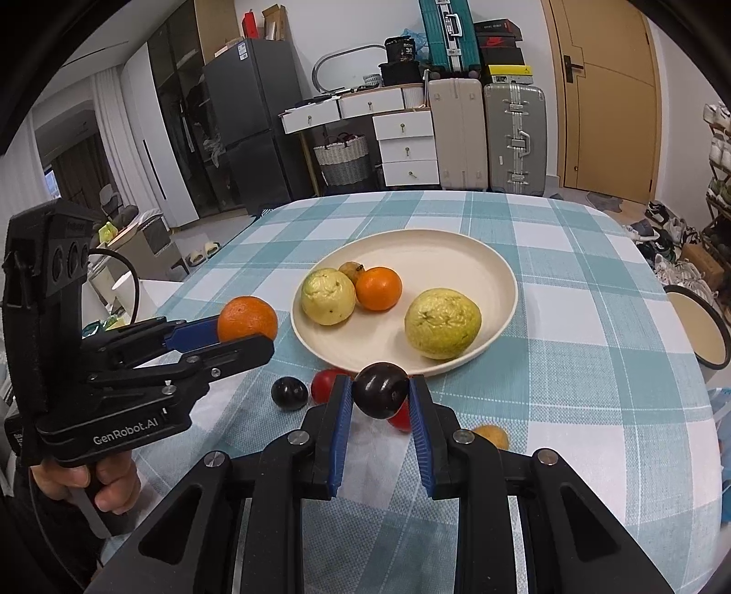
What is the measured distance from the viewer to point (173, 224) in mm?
2797

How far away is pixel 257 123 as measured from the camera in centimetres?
166.0

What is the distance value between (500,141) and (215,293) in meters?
1.681

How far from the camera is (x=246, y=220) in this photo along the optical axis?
7.851 feet

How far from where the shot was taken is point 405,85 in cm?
127.9

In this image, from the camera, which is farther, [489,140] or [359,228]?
[489,140]

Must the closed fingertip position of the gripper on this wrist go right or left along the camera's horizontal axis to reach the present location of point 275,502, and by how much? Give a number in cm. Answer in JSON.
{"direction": "left", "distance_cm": 2.5}

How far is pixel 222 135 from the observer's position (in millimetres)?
1799

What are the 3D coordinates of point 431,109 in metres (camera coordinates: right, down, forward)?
(0.317, -1.229, 1.320)

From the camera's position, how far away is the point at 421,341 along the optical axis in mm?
179

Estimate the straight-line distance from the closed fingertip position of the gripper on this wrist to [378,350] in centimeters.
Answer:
8.7

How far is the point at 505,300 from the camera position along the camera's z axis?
213mm

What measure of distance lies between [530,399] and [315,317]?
17.4 cm

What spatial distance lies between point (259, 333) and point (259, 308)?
1.6 cm

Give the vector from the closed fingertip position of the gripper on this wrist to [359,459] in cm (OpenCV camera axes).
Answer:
(-1.3, 5.2, 2.7)

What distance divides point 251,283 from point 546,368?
0.345m

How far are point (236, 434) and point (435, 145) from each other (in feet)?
5.896

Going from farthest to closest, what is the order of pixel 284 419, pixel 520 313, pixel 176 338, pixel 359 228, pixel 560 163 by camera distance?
pixel 560 163
pixel 359 228
pixel 520 313
pixel 284 419
pixel 176 338

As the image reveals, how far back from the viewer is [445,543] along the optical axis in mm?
108

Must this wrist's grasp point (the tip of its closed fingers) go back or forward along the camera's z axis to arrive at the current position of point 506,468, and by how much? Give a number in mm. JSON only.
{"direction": "back", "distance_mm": 62}

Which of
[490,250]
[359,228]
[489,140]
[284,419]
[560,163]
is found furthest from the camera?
[560,163]

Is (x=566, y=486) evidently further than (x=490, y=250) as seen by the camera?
No

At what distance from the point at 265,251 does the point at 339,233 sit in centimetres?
12.4

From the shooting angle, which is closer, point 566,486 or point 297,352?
point 566,486

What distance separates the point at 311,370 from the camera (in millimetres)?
217

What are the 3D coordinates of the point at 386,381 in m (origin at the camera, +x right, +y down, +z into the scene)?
(0.003, 0.027, 0.114)

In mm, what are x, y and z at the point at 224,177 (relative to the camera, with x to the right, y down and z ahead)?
(-1609, -1444, 2330)
